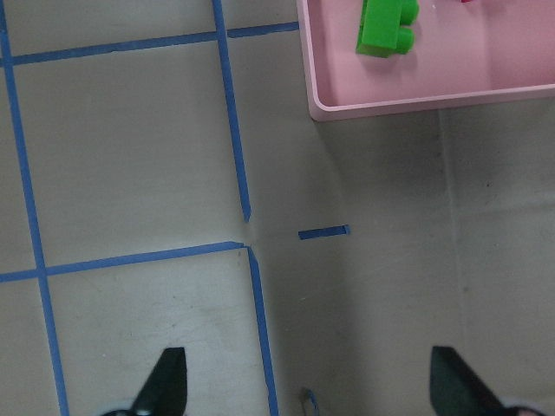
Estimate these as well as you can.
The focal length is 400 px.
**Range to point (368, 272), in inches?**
18.6 in, roughly.

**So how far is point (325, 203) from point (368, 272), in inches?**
Best guess: 3.8 in.

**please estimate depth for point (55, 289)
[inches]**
Depth: 18.1 in.

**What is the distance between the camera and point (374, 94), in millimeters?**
Estimated at 463 mm.

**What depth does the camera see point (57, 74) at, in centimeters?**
Approximately 45.0 cm.

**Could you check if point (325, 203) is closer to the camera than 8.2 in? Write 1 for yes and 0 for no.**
0

